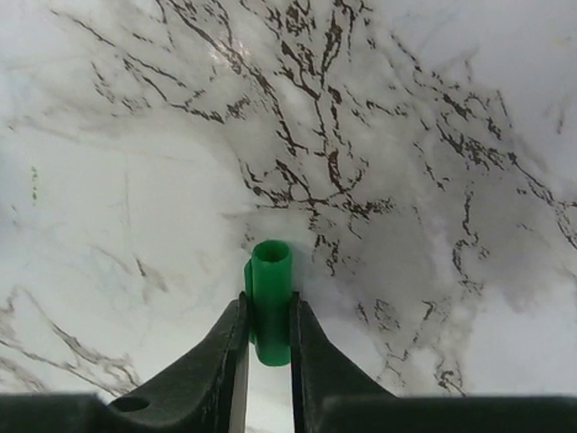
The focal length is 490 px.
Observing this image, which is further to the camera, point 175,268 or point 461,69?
point 175,268

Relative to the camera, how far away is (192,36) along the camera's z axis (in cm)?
10.6

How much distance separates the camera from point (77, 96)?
0.117 meters

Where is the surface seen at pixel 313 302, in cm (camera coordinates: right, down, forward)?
(0.8, 2.7, 14.7)

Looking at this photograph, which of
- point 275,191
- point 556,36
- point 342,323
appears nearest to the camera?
point 556,36

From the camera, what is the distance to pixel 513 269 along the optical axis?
0.131 m

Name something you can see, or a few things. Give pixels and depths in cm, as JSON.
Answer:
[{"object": "green cap", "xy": [270, 279], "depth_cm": 13.1}]

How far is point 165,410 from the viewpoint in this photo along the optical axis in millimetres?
71

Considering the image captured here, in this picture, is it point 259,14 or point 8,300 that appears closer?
point 259,14

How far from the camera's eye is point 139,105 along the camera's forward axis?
0.117 m

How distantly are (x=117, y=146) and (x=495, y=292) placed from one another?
11.1 centimetres

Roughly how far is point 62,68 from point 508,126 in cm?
10.3

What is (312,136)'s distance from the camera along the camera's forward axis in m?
0.116

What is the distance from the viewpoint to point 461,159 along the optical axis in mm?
115

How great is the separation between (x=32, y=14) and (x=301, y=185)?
0.233 feet

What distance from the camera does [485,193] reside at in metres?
0.119

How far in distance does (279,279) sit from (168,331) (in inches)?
2.15

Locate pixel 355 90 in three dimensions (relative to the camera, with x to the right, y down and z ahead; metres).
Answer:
(0.015, -0.028, 0.109)
